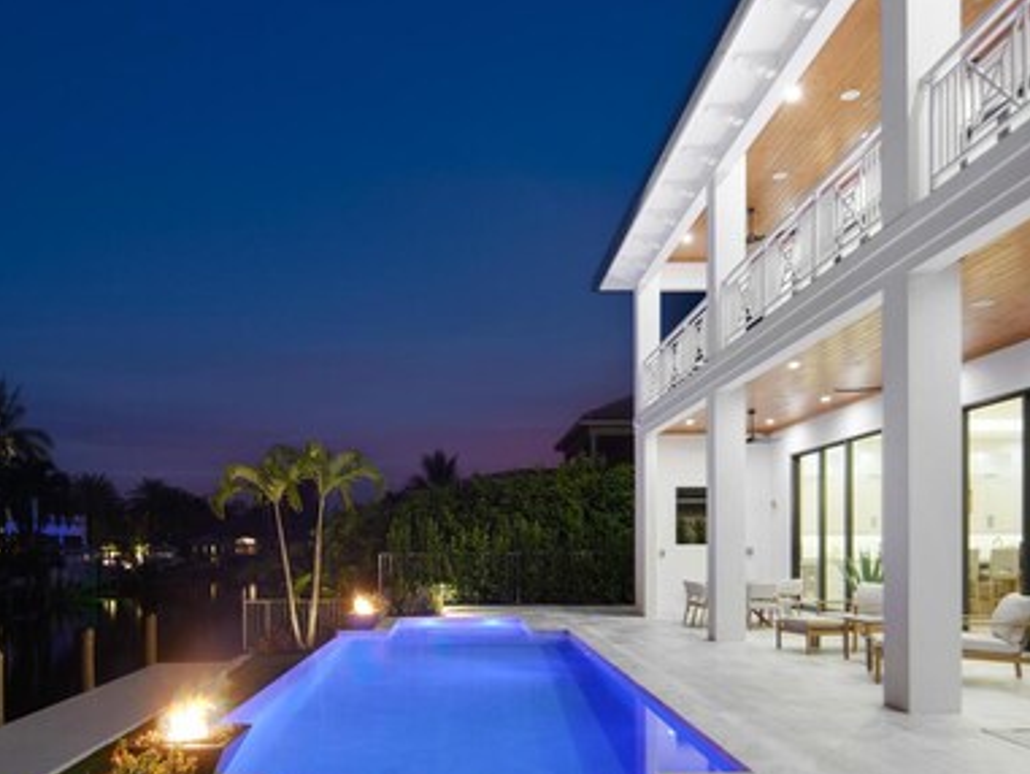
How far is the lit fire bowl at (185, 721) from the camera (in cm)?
614.8
